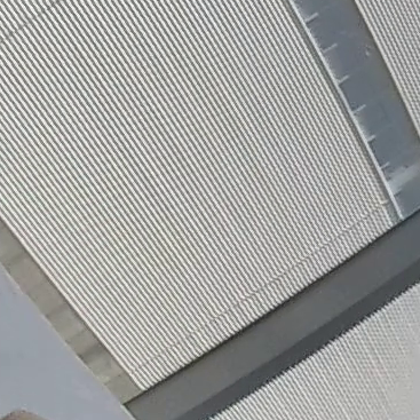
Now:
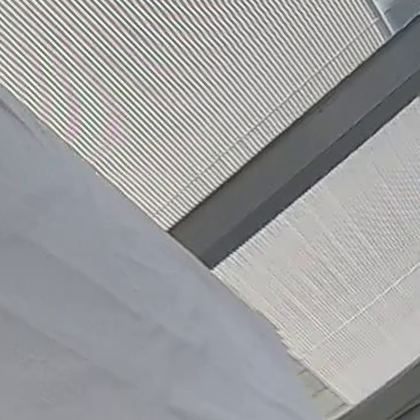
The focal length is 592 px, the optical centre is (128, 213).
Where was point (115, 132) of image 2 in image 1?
[107, 284]
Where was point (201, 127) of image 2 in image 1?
[194, 291]
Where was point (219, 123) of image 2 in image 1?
[212, 289]
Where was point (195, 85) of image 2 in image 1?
[192, 250]
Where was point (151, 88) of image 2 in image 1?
[148, 248]
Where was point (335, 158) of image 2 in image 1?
[324, 339]
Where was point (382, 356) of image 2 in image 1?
out of view
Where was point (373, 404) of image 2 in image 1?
out of view
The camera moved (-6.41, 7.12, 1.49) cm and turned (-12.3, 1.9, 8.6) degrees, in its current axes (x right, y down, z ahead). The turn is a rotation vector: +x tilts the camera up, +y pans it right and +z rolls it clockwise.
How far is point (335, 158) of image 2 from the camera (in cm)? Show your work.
Match in image 1: (324, 339)
Lens distortion: too large to triangulate
Depth by eye ~ 143.9 cm
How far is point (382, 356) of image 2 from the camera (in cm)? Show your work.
Match in image 1: out of view, so can't triangulate
Depth by eye ~ 193.5 cm
